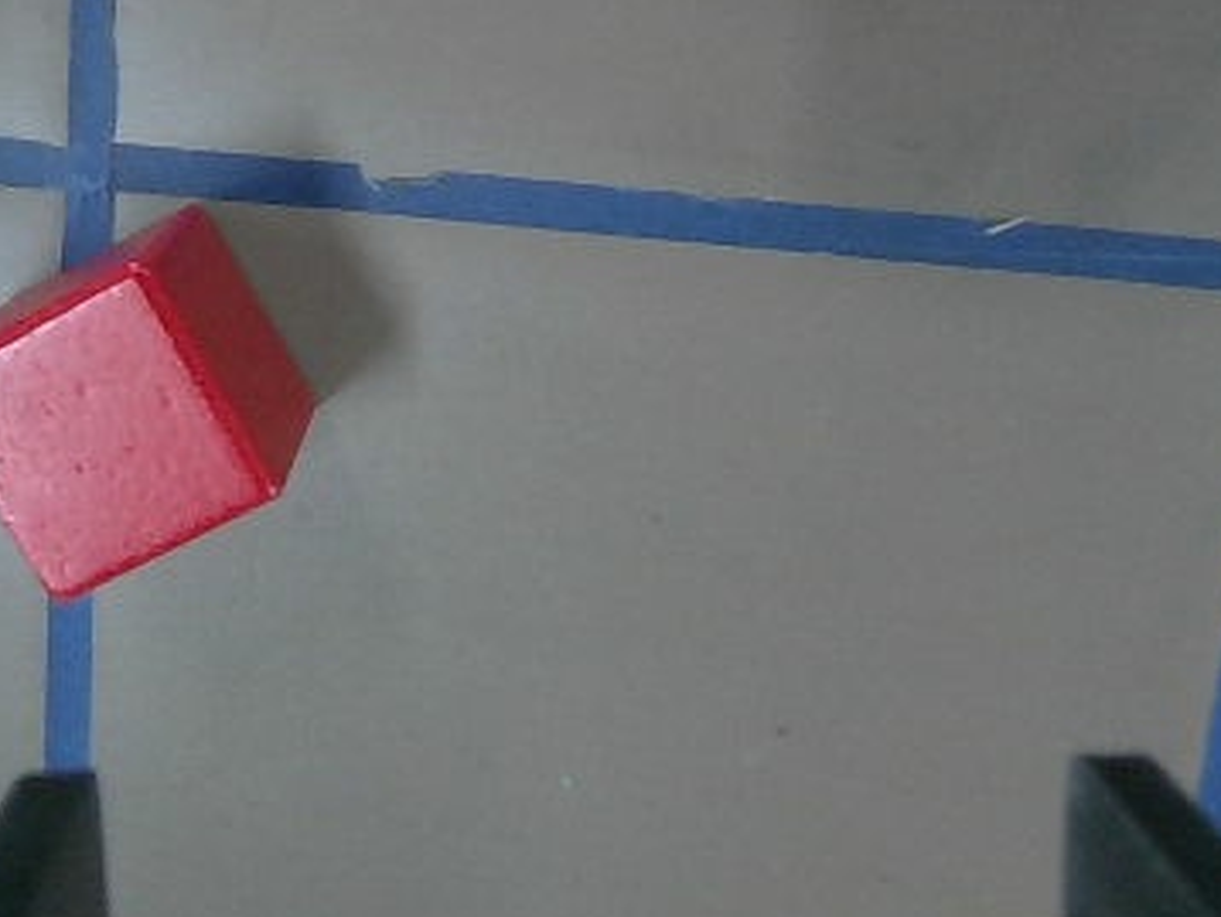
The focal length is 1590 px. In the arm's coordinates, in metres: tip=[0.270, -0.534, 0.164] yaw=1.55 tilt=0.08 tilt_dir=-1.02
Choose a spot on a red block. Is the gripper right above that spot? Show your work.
Red block: pixel (117, 397)
Spot straight below the gripper: (570, 387)
Gap right in the picture: about -0.079 m
Gap up in the picture: about 0.011 m
Picture right, in the arm's axes = (cos(yaw), sin(yaw)) = (cos(1.55), sin(1.55)) = (0.021, 1.000)
Picture up, in the arm's axes = (-sin(yaw), cos(yaw)) = (-1.000, 0.021)
Move = gap right * picture right + gap up * picture up = -0.079 * (0.021, 1.000) + 0.011 * (-1.000, 0.021) = (-0.013, -0.079) m
Goal = tip + move = (0.270, -0.534) + (-0.013, -0.079) = (0.257, -0.613) m
Length of the move = sqrt((-0.013)^2 + (-0.079)^2) = 0.080 m
Lined up (within 0.02 m)? 0.080 >= 0.02, so no
